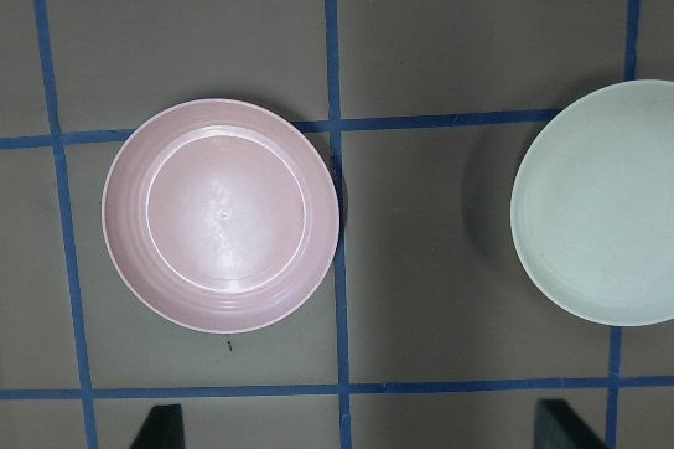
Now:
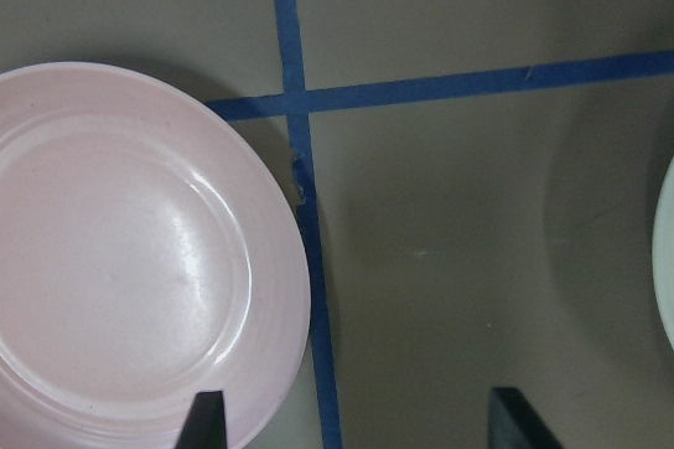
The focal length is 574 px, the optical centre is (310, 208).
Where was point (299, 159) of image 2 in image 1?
[334, 155]
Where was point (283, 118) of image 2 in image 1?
[327, 133]
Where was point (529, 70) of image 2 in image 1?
[456, 116]
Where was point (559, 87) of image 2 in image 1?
[470, 125]
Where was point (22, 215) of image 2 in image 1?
[177, 178]
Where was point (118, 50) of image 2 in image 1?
[241, 91]
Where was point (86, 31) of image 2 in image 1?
[224, 80]
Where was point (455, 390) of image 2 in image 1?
[411, 285]
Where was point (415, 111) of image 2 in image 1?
[397, 133]
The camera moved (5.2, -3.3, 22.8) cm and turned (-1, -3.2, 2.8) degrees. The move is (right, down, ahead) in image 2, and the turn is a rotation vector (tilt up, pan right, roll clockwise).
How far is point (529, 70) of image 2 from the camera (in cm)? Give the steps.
Same point in image 1: (456, 116)
Lens distortion: small
With the camera's turn undone = (456, 116) rotated by (1, 3.2, -2.8) degrees = (486, 96)
Disparity in x = 486 - 529 = -43 px
Pixels from centre = 486 - 310 = 176 px
Depth = (focal length × move right - pixels from centre × move ahead) / disparity = (574 × 5.2 - 176 × 22.8) / (-43) = (2984.8 - 4012.8) / (-43) = -1028 / (-43) = 23.9 cm
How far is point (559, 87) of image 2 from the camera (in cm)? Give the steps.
Same point in image 1: (470, 125)
Lens distortion: small
With the camera's turn undone = (470, 125) rotated by (1, 3.2, -2.8) degrees = (501, 105)
Disparity in x = 501 - 559 = -58 px
Pixels from centre = 501 - 310 = 191 px
Depth = (focal length × move right - pixels from centre × move ahead) / disparity = (574 × 5.2 - 191 × 22.8) / (-58) = (2984.8 - 4354.8) / (-58) = -1370 / (-58) = 23.6 cm
